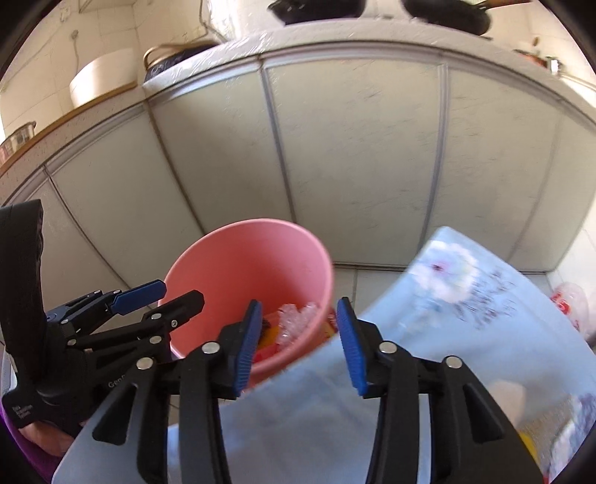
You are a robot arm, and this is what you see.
Input: Determine the distance from the surface at x=334, y=426 to the surface at x=279, y=95. (in millimeters)
Output: roughly 573 mm
Input: Say the depth of the surface at x=268, y=204. (in millimeters)
Output: roughly 678 mm
Input: How far back from the lens is the surface at x=279, y=95, in millimeters?
Output: roughly 436 mm
Input: Is the surface at x=471, y=353 in excess of 90 mm from the lens? Answer yes or no.
Output: yes
Input: Can you tell how far the surface at x=334, y=426 is from the camera, in millimeters?
Output: roughly 144 mm
Input: Compute the depth of the surface at x=414, y=114 in camera coordinates. (in millimeters)
Output: roughly 392 mm
